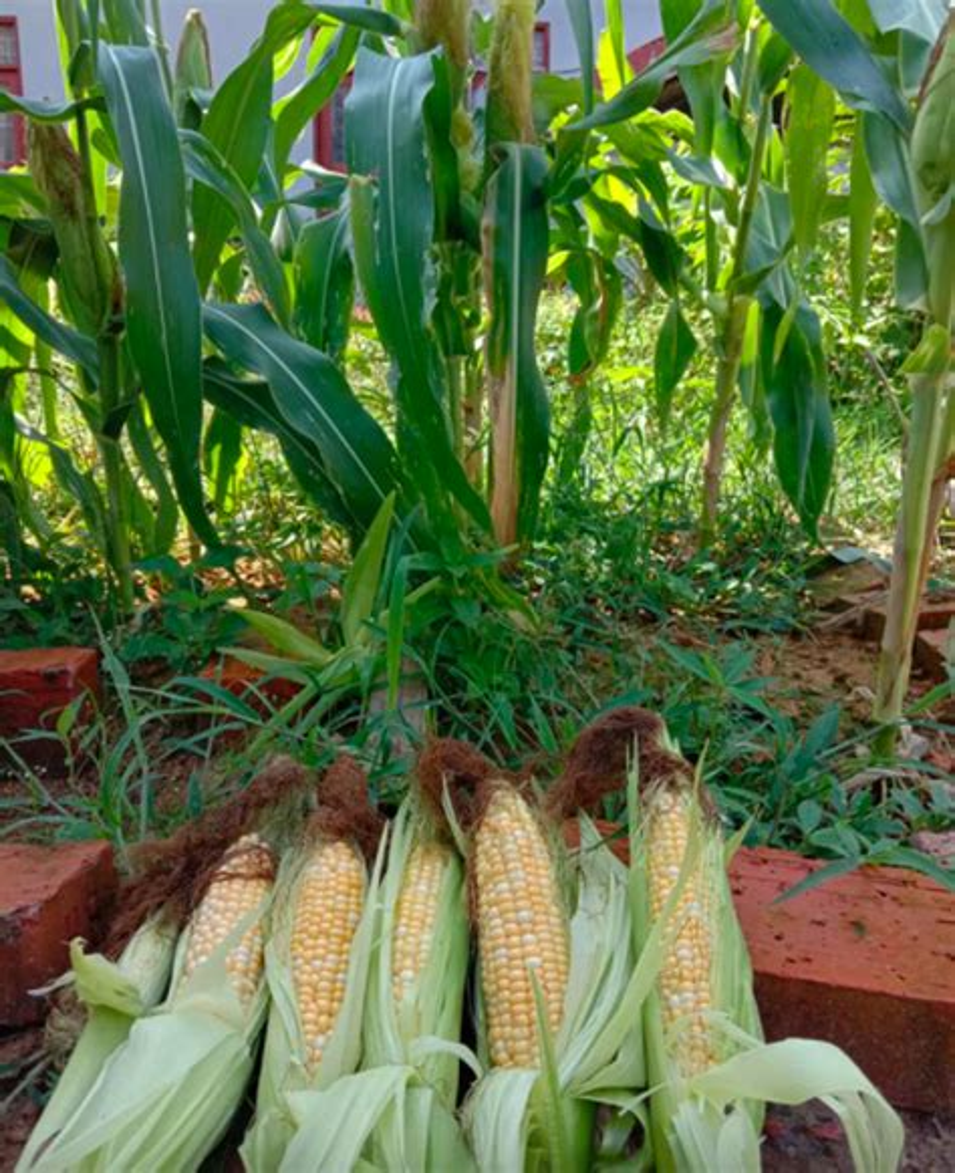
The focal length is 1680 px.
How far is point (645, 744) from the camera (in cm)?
132.3
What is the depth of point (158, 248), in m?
1.603
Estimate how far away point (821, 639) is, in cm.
207.6
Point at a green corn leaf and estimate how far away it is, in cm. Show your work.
Position in the image: (160, 265)
Endpoints: (131, 51), (208, 543)
Span in pixels = sqrt((208 - 131)^2 + (543 - 51)^2) = 498 px
Real span ≈ 47.9 cm
Depth = focal length * real span / span in pixels = 1680 * 47.9 / 498 = 161.6 cm
